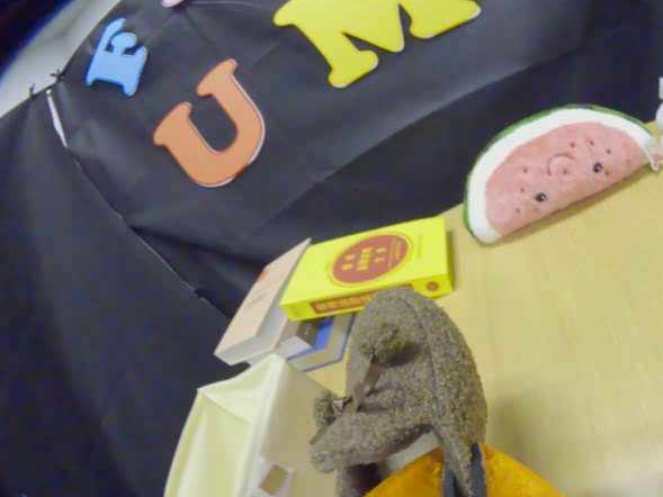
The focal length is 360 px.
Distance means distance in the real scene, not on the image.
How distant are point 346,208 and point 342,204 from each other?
1.6cm

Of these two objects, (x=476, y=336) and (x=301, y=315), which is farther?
(x=301, y=315)

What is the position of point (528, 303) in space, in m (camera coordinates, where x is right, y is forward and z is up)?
(0.224, 0.368, -0.071)

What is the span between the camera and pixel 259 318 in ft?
1.98

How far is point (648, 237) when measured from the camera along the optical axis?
29.9 centimetres

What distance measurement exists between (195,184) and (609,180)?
3.146ft

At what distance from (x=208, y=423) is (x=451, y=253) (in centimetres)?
48.4

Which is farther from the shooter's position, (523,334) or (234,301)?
(234,301)

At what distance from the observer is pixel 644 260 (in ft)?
0.93

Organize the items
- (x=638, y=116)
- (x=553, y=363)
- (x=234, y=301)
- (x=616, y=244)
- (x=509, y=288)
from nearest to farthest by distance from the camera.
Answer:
1. (x=553, y=363)
2. (x=616, y=244)
3. (x=509, y=288)
4. (x=638, y=116)
5. (x=234, y=301)

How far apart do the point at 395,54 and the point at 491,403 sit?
0.74 metres

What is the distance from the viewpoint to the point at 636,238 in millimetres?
314

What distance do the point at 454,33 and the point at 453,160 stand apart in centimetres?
33.5

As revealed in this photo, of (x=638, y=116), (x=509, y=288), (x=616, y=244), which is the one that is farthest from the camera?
(x=638, y=116)

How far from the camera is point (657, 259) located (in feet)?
0.88

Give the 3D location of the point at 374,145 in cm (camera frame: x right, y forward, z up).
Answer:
(8.0, 78.1, 26.2)

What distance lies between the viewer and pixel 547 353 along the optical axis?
290 millimetres

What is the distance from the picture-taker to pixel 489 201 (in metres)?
0.47

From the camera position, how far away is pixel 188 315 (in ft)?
3.45

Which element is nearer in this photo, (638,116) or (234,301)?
(638,116)

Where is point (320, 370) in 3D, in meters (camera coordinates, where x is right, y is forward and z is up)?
(-0.029, 0.558, -0.219)

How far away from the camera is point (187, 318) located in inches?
41.16

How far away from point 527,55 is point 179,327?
119.0cm
